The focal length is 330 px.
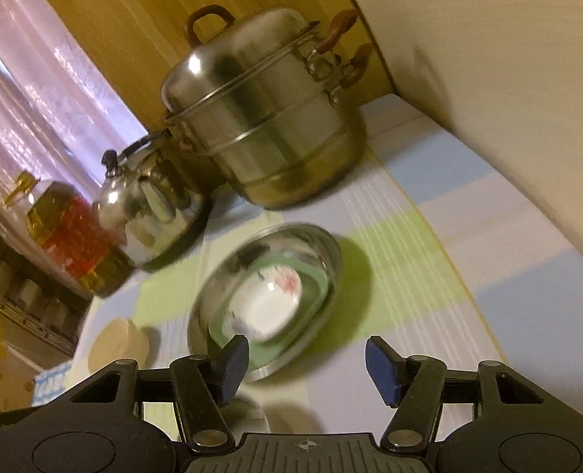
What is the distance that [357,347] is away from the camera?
0.976ft

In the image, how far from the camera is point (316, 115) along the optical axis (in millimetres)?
434

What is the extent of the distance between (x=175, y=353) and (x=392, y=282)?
321mm

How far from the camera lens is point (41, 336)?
5.591 feet

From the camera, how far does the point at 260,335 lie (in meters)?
0.361

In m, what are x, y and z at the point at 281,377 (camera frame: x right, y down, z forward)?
(-0.012, 0.145, 0.318)

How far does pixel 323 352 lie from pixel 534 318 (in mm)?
204

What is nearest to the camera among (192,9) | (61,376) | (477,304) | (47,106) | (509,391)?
(509,391)

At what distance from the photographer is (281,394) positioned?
30.3 centimetres

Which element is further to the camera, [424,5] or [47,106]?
[47,106]

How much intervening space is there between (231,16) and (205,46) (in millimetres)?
127

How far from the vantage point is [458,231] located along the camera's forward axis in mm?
326

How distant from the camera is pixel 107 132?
1.465 metres

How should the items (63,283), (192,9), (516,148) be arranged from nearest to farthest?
(516,148) → (192,9) → (63,283)

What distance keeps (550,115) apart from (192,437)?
1.047ft

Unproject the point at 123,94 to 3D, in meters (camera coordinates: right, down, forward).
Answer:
(-0.364, -0.314, 0.601)

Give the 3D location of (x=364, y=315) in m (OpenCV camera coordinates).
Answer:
(0.073, 0.079, 0.319)

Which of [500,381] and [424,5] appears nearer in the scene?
[500,381]

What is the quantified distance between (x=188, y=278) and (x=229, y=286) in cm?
15.5

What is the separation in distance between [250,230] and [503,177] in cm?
39.7

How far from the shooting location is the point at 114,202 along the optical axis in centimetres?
57.6

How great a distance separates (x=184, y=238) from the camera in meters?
0.624
